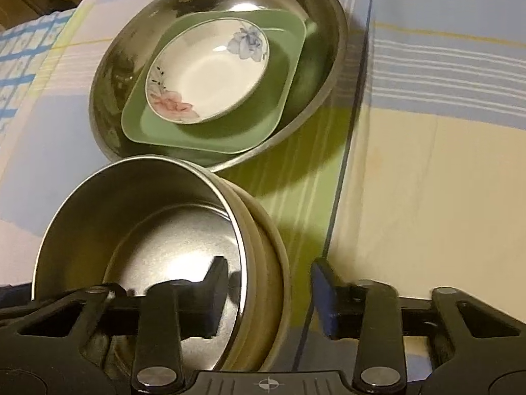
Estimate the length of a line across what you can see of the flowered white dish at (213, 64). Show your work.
Physical size ≈ 10.5 cm
Opposite edges: (147, 101), (268, 40)
Size in pixels = √((268 - 147)² + (101 - 40)²) = 136 px
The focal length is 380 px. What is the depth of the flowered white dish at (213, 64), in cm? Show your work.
Distance = focal length · physical size / size in pixels = 380 · 10.5 / 136 = 29.3 cm
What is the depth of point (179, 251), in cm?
17.0
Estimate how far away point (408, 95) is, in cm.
24.4
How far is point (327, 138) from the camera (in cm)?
25.0
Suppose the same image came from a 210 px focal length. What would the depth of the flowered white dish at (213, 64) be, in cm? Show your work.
Distance = focal length · physical size / size in pixels = 210 · 10.5 / 136 = 16.2 cm
